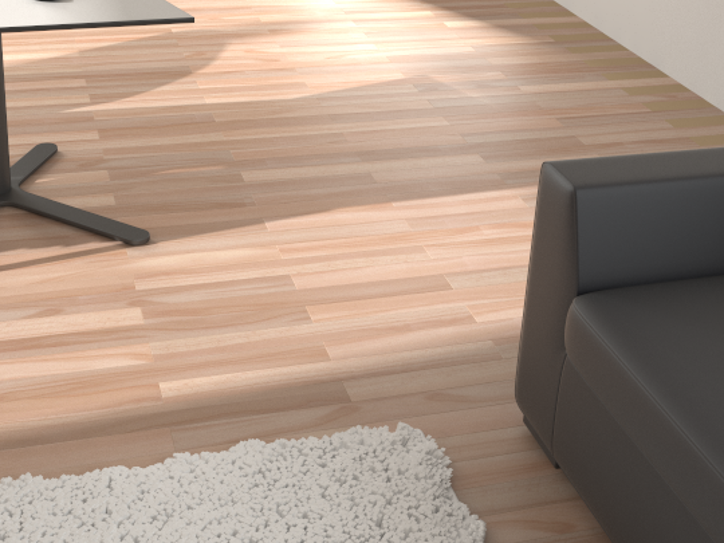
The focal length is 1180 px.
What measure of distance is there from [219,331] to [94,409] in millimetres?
414

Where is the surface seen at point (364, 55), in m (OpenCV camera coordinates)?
(0.01, -0.90, 4.89)

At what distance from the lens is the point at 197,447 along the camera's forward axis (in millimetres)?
2593

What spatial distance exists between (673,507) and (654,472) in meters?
0.07

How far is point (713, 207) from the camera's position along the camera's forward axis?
7.85 ft

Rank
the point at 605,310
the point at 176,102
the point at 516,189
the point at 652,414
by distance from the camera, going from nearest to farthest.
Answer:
the point at 652,414
the point at 605,310
the point at 516,189
the point at 176,102

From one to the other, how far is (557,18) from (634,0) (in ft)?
1.77

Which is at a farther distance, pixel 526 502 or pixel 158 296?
pixel 158 296

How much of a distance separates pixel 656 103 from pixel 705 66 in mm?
263

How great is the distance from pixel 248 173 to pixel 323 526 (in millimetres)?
1691

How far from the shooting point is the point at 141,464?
2.53 m

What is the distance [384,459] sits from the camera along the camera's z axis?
100 inches

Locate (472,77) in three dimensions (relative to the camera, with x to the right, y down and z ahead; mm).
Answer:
(449, -786, 4726)

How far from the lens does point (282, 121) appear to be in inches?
166

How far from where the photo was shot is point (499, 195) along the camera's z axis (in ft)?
12.4

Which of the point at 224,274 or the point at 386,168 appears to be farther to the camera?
the point at 386,168

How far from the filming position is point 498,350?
298 cm

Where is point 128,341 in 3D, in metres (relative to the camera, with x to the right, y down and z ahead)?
(-0.57, 0.17, 2.93)

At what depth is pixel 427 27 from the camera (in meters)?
5.28

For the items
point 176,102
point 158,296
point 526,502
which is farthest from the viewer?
point 176,102

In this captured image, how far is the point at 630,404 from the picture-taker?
2104 millimetres

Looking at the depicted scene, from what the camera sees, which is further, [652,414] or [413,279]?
[413,279]

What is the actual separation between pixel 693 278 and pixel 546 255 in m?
0.30
